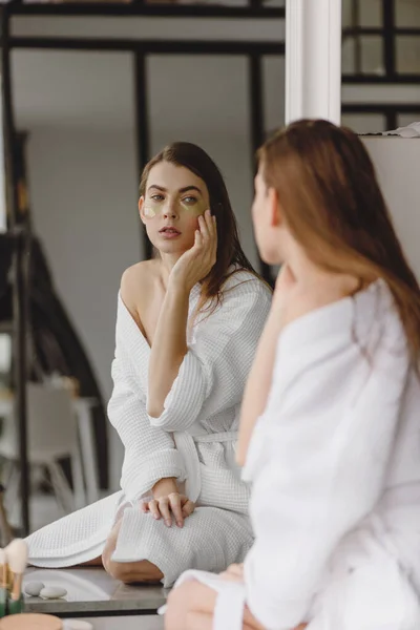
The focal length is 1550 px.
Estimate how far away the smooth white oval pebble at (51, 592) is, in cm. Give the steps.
Opposite edges: (39, 592), (67, 592)
Physical size ~ 5.1 cm
Apparent size = 67 - 39 = 28 px
Distance from the camera = focal length * physical size / apparent size = 1550 * 5.1 / 28 = 282.3 cm
